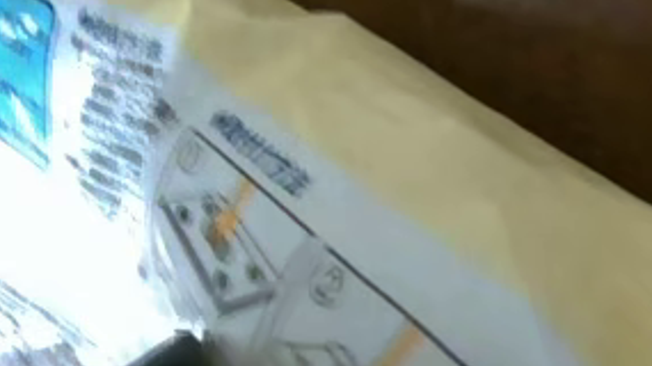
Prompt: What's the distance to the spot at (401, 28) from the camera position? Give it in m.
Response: 0.114 m

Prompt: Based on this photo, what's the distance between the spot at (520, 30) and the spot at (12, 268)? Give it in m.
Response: 0.110 m

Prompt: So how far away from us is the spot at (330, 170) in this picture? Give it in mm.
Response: 94 mm

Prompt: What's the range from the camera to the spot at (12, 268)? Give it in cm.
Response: 15.7 cm

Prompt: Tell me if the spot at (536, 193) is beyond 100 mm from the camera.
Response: No

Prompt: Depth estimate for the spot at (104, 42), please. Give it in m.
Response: 0.122 m

